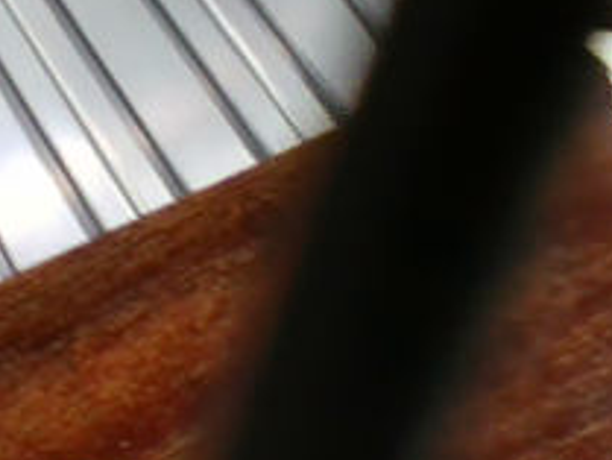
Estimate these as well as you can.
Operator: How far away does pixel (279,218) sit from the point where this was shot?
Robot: 54.7 centimeters, roughly.
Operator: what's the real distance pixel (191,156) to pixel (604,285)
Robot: Approximately 17.3 centimeters.
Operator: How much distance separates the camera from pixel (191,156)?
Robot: Looks like 56.0 centimeters.
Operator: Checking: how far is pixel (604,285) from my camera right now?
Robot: Its depth is about 55.0 centimeters.
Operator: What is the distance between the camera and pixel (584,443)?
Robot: 51.4 centimeters, roughly.
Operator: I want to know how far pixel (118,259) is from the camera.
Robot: Maybe 52.8 centimeters.
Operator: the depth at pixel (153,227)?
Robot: Estimated at 53.8 centimeters.
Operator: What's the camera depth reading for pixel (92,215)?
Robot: Depth: 54.0 centimeters.
